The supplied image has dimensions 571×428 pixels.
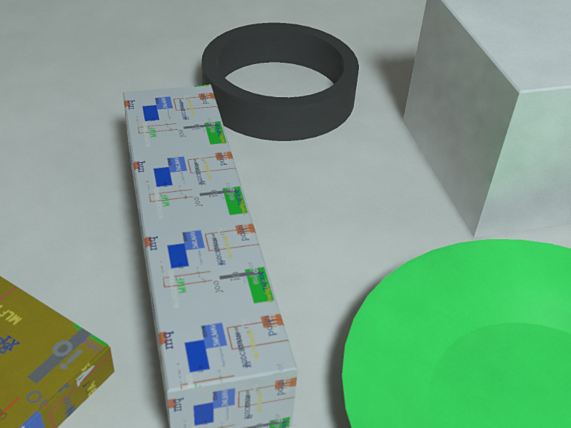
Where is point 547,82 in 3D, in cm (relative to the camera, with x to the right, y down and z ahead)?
(11.2, -5.7, 31.9)

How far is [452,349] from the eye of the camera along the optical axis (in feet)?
1.031

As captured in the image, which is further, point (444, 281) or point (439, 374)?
point (444, 281)

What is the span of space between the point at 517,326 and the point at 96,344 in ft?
0.587

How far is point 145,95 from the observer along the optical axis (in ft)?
1.248

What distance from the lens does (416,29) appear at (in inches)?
20.70

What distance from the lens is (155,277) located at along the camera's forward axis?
28.9 centimetres

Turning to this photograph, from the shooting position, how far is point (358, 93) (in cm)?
46.2

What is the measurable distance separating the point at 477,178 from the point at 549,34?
75 millimetres

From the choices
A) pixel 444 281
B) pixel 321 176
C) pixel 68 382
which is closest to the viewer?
pixel 68 382

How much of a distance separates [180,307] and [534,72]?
0.182m

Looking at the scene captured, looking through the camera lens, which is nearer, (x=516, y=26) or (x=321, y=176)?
(x=516, y=26)

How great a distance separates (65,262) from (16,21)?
23.5 centimetres

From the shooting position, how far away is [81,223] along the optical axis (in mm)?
364

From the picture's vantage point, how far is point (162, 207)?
319mm

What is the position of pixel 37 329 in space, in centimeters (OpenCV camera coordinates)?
(-9.8, 4.6, 29.4)

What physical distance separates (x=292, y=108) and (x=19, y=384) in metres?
0.206

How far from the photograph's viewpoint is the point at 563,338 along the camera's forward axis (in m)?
0.322

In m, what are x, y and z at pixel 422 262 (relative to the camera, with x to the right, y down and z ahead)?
(0.061, 0.021, 0.329)

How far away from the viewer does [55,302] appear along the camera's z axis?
327 mm

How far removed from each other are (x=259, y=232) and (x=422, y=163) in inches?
4.24

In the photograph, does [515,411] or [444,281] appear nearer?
[515,411]

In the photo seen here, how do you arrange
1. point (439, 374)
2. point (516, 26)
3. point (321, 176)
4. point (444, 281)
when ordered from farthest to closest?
1. point (321, 176)
2. point (516, 26)
3. point (444, 281)
4. point (439, 374)
